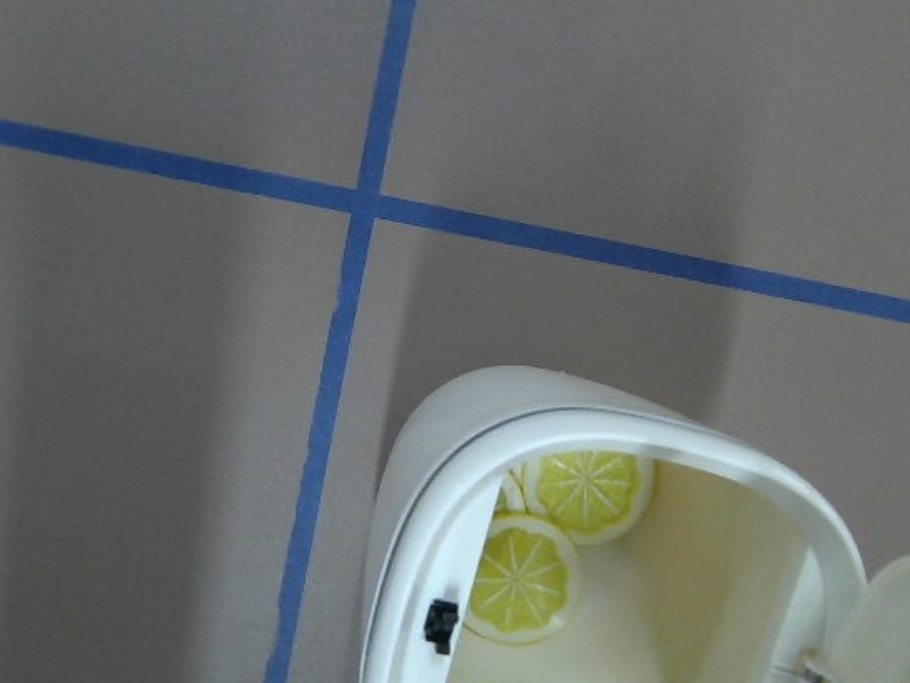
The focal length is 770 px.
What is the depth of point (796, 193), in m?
0.331
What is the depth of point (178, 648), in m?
0.341
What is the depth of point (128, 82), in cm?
31.1
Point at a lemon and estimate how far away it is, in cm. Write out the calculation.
Pixel: (527, 582)
Edge pixels: (511, 641), (544, 521)
Size in the image = √((544 - 511)² + (641 - 521)²) = 124 px
Actual size ≈ 5.6 cm
Depth = focal length · actual size / size in the image = 770 · 5.6 / 124 = 34.8 cm
